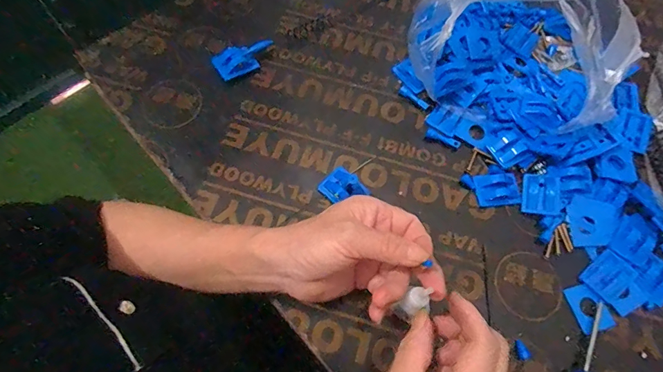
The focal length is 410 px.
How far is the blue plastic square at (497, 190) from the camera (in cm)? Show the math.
Endpoints: (474, 190), (520, 190)
Actual size ≈ 4.7 cm
Apparent size = 520 - 474 = 46 px
Distance = focal length * actual size / apparent size = 410 * 4.7 / 46 = 41.9 cm
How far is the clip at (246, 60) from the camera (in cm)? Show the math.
Endpoints: (212, 64), (273, 42)
Actual size ≈ 7.4 cm
Apparent size = sqrt((273 - 212)^2 + (64 - 42)^2) = 65 px
Distance = focal length * actual size / apparent size = 410 * 7.4 / 65 = 46.7 cm
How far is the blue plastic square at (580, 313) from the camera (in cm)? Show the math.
Endpoints: (577, 284), (602, 331)
Actual size ≈ 4.8 cm
Apparent size = sqrt((602 - 577)^2 + (331 - 284)^2) = 53 px
Distance = focal length * actual size / apparent size = 410 * 4.8 / 53 = 37.1 cm
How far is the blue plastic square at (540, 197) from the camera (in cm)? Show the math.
Endpoints: (521, 204), (564, 204)
Actual size ≈ 4.4 cm
Apparent size = 564 - 521 = 43 px
Distance = focal length * actual size / apparent size = 410 * 4.4 / 43 = 42.0 cm
